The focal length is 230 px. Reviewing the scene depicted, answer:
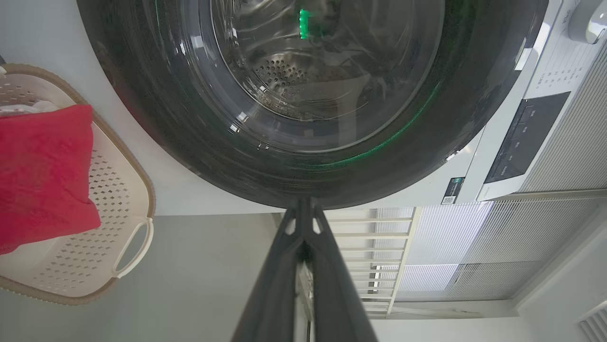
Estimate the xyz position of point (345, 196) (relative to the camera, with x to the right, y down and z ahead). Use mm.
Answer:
(67, 50, 358)

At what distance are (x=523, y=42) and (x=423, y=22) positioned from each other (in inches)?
3.97

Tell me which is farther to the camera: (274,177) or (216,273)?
(216,273)

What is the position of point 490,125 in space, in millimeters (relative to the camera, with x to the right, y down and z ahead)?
(262, -54, 314)

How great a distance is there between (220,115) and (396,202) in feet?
1.091

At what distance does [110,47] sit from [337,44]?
10.47 inches

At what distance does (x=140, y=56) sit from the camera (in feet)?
0.849

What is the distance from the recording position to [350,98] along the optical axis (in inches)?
13.06

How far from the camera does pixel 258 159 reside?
34.6cm

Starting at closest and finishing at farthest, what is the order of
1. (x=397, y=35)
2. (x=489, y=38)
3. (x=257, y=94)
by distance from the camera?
(x=489, y=38) < (x=397, y=35) < (x=257, y=94)

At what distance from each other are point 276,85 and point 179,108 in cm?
13.6

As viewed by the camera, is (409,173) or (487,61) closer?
(487,61)

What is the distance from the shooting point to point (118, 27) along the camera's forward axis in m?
0.237

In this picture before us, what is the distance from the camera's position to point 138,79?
272 millimetres

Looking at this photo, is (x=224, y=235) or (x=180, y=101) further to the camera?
(x=224, y=235)

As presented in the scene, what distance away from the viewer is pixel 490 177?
37.5 centimetres

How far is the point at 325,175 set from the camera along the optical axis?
1.143 ft

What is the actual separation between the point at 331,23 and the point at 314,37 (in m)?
0.027

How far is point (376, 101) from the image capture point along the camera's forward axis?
12.69 inches

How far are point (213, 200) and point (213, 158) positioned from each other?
144mm

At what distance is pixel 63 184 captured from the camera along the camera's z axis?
27.7cm

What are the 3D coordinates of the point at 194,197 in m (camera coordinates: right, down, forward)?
(-0.212, 0.064, 0.450)

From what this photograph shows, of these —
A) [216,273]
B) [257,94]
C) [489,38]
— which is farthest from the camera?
[216,273]
